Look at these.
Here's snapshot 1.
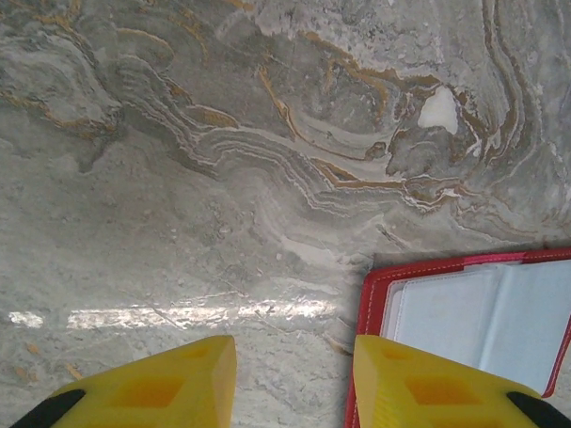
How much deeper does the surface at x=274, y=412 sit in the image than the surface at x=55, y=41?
6.4 centimetres
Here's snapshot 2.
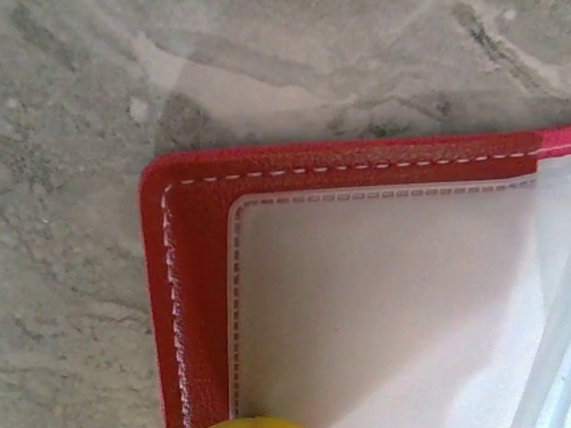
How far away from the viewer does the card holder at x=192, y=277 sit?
7.7 centimetres
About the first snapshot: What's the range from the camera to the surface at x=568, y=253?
20.4 centimetres
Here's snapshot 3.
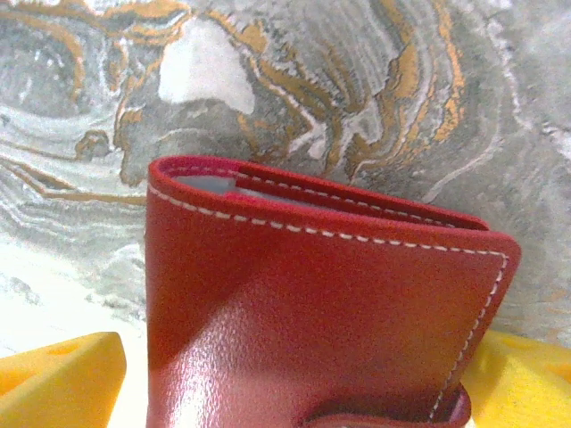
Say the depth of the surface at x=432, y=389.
7.6 centimetres
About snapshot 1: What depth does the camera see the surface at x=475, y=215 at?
17.6 centimetres
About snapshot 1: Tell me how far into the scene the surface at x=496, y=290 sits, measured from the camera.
18.5 centimetres
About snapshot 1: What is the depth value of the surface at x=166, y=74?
11.3 centimetres
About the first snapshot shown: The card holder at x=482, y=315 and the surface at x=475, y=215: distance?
5.4 centimetres
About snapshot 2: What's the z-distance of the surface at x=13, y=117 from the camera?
6.2 centimetres
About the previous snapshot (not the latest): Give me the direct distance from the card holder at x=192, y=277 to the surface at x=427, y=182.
3.9 centimetres
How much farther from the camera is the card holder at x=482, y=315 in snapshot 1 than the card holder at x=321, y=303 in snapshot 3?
12.3 centimetres
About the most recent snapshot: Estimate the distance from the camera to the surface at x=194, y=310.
6.7 centimetres
